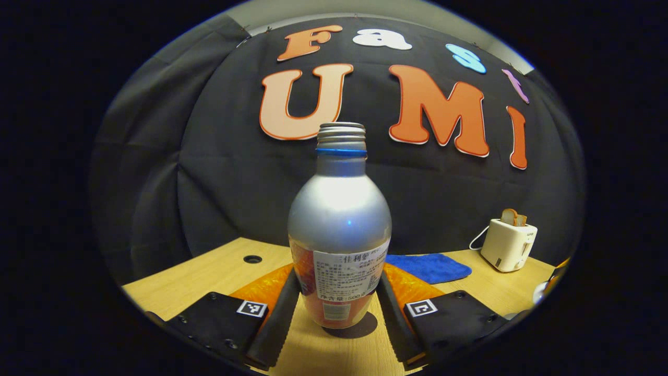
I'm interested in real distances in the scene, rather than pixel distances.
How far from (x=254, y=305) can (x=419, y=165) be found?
0.479 m

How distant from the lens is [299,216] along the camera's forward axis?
0.266ft

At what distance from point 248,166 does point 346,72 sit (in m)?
0.467

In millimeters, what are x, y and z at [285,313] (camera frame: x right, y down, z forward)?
(-28, 82, 71)

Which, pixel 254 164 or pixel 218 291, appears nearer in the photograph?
pixel 218 291

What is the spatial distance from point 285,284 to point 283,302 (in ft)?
0.066

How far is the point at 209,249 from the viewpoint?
477mm

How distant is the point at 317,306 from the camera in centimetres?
9.5

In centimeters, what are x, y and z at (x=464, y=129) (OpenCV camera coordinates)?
(41.3, -22.2, 37.2)

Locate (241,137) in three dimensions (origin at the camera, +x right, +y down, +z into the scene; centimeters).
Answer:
(-29.8, -19.8, 45.5)

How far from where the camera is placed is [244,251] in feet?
1.412

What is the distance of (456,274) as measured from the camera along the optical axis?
0.294 meters

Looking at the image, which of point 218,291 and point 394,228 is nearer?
point 218,291

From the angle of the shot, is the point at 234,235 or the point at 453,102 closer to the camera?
the point at 453,102

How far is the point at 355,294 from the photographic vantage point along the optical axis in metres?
0.085

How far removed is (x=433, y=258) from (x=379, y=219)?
48.1 centimetres

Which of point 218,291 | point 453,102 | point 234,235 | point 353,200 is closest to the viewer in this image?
point 353,200

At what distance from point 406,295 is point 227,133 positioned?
2.046 feet

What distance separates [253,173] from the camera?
18.69 inches

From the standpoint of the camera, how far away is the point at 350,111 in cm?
41.7

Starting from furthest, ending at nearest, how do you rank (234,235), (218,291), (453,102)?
(234,235) → (453,102) → (218,291)

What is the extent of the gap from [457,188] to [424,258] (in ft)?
0.882

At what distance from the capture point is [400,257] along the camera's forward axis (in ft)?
1.412
